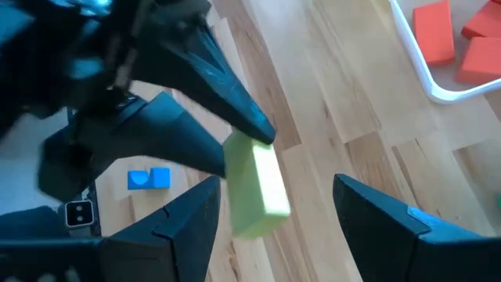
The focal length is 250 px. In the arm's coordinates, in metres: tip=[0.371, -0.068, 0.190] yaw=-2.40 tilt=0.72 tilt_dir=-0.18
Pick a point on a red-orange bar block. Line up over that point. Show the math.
Red-orange bar block: pixel (479, 71)
Spot straight below the gripper: (349, 189)
Offset right in the image ~ 0.119 m
Offset up in the image ~ 0.101 m
Image right, in the arm's axes = (cos(yaw), sin(yaw)) = (cos(-2.40), sin(-2.40)) = (-0.737, -0.675)
Image up, in the arm's axes = (-sin(yaw), cos(yaw)) = (0.675, -0.737)
Move = offset right * image right + offset up * image up = 0.119 * (-0.737, -0.675) + 0.101 * (0.675, -0.737) = (-0.020, -0.155) m
Goal = tip + move = (0.371, -0.068) + (-0.020, -0.155) = (0.351, -0.223) m
Distance to move = sqrt((-0.020)**2 + (-0.155)**2) = 0.156 m
Already lined up (within 0.02 m)? 0.156 >= 0.02, so no
